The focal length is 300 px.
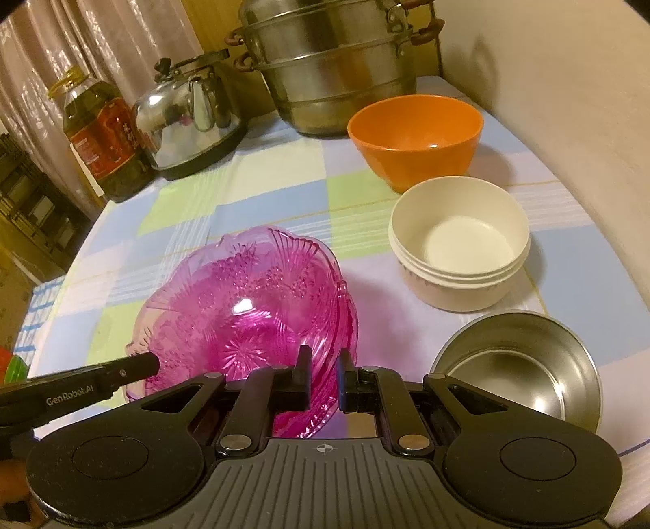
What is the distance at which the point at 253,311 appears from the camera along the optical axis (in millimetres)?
219

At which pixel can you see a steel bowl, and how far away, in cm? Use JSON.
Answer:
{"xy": [519, 361], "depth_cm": 16.8}

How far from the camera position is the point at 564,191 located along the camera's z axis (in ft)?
0.831

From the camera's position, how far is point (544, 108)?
0.258 meters

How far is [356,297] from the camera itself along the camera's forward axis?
0.255 meters

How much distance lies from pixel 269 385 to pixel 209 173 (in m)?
0.520

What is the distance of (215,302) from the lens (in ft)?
0.731

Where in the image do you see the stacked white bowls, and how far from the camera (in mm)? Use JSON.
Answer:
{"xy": [459, 252], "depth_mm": 247}

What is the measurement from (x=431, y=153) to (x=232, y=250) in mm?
191

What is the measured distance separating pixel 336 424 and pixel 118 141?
26.06 inches

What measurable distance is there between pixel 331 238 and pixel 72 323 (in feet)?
1.377

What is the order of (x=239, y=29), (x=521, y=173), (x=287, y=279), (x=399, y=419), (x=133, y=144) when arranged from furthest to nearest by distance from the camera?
(x=133, y=144), (x=239, y=29), (x=521, y=173), (x=287, y=279), (x=399, y=419)

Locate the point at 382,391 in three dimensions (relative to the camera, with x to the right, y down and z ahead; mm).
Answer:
(18, 31, 77)

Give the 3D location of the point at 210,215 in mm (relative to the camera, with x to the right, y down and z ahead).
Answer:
(-158, -90, 416)

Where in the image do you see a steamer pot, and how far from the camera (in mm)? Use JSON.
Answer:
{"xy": [333, 68], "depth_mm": 354}

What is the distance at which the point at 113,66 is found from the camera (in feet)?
3.430

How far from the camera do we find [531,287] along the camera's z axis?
8.14 inches

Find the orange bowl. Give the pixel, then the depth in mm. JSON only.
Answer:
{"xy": [414, 138], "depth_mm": 343}

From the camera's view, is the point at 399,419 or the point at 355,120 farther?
the point at 355,120

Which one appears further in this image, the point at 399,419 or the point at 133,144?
the point at 133,144

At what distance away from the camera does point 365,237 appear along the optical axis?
0.966 ft
